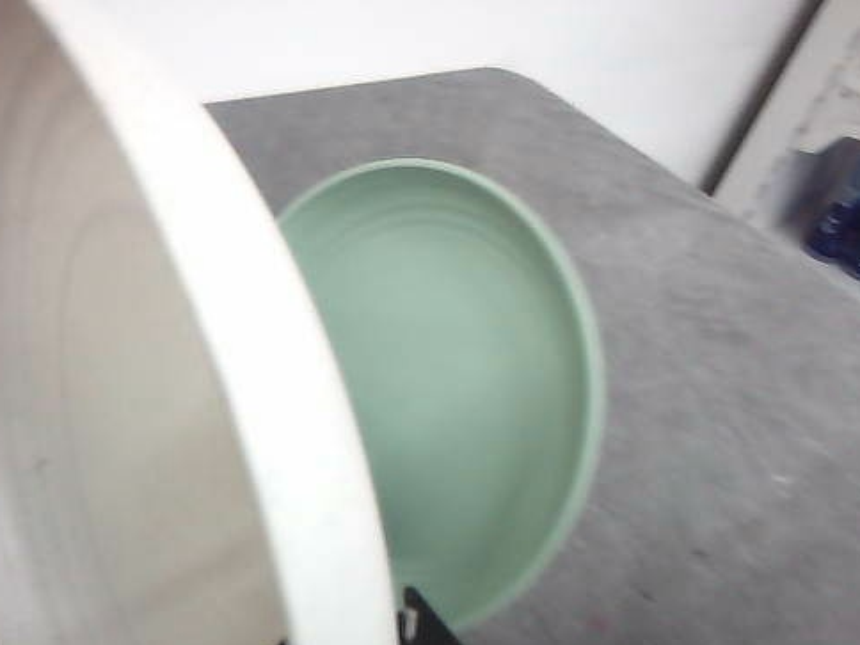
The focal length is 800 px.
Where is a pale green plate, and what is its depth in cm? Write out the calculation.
Location: (453, 302)
Edges: (401, 161), (536, 575)
Size in the image = √((536 − 401)² + (575 − 161)²) = 435 px
Physical size ≈ 18.3 cm
Distance from the camera = focal length × physical size / size in the image = 800 × 18.3 / 435 = 33.7 cm
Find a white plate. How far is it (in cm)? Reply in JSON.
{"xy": [157, 475], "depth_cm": 17.7}
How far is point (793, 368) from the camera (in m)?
0.618
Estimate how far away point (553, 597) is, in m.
0.424
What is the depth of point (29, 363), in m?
0.207
